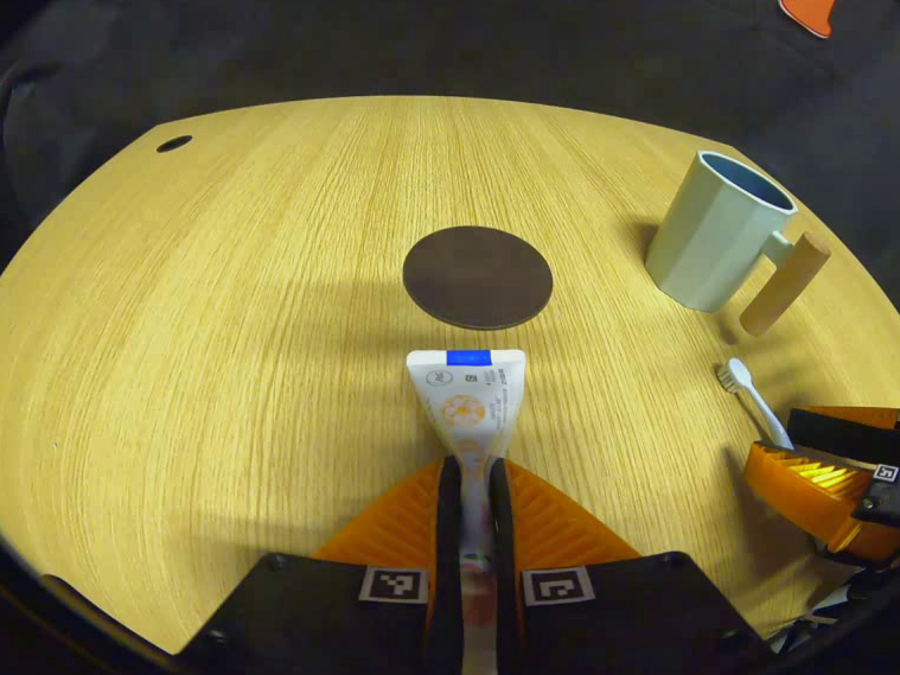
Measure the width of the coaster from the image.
about 8.9 centimeters
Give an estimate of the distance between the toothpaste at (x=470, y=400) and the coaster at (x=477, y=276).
about 10.9 centimeters
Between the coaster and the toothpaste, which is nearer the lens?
the toothpaste
